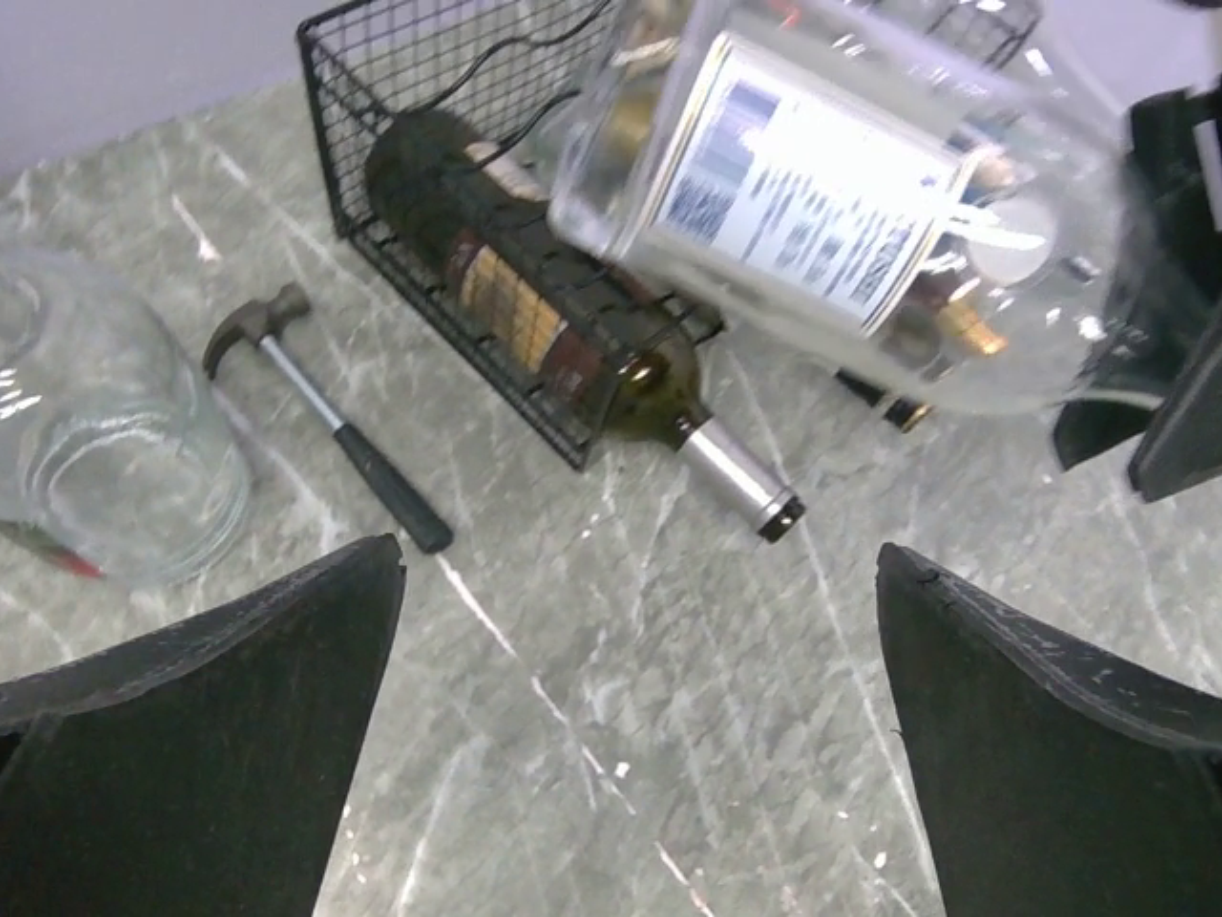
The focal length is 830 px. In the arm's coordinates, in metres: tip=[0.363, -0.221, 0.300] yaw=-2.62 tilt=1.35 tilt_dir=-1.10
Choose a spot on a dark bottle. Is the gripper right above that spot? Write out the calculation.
Dark bottle: at (466, 211)
Going straight down, the gripper lands at: (513, 747)
Error right in the image ≈ -0.054 m
Error up in the image ≈ 0.243 m
Image right, in the arm's axes = (cos(yaw), sin(yaw)) = (cos(-2.62), sin(-2.62)) = (-0.867, -0.498)
Image up, in the arm's axes = (-sin(yaw), cos(yaw)) = (0.498, -0.867)
Move = error right · image right + error up · image up = -0.054 · (-0.867, -0.498) + 0.243 · (0.498, -0.867) = (0.168, -0.184) m
New position = tip + move = (0.363, -0.221) + (0.168, -0.184) = (0.531, -0.405) m
Length of the move = √(0.168² + (-0.184)²) = 0.249 m
Lined up (within 0.02 m)? 0.249 ≥ 0.02, so no
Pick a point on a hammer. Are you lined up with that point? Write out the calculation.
Hammer: at (258, 319)
Going straight down, the gripper lands at: (513, 747)
Error right in the image ≈ -0.154 m
Error up in the image ≈ 0.202 m
Image right, in the arm's axes = (cos(yaw), sin(yaw)) = (cos(-2.62), sin(-2.62)) = (-0.867, -0.498)
Image up, in the arm's axes = (-sin(yaw), cos(yaw)) = (0.498, -0.867)
Move = error right · image right + error up · image up = -0.154 · (-0.867, -0.498) + 0.202 · (0.498, -0.867) = (0.234, -0.098) m
New position = tip + move = (0.363, -0.221) + (0.234, -0.098) = (0.597, -0.319) m
Length of the move = √(0.234² + (-0.098)²) = 0.254 m
Lined up (within 0.02 m)? 0.254 ≥ 0.02, so no
